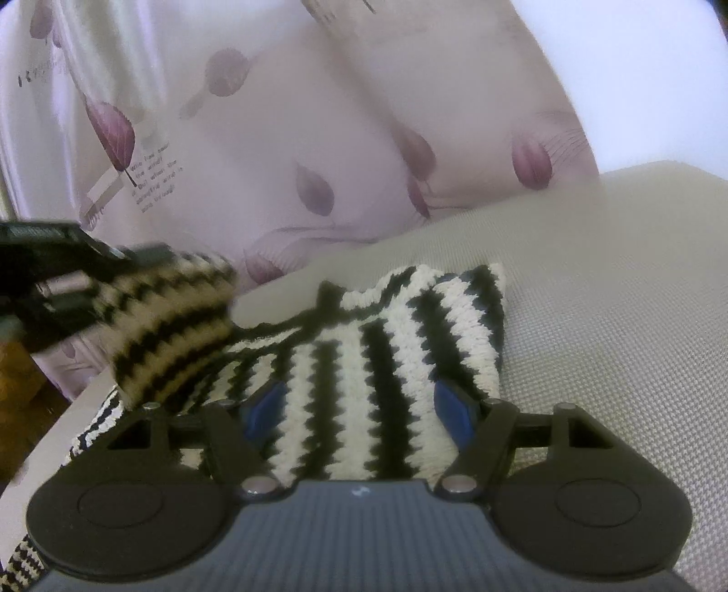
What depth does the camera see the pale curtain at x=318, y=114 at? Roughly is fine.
39 cm.
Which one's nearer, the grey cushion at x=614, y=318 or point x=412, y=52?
The grey cushion at x=614, y=318.
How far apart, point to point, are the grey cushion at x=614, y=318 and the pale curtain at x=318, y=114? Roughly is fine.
40 cm.
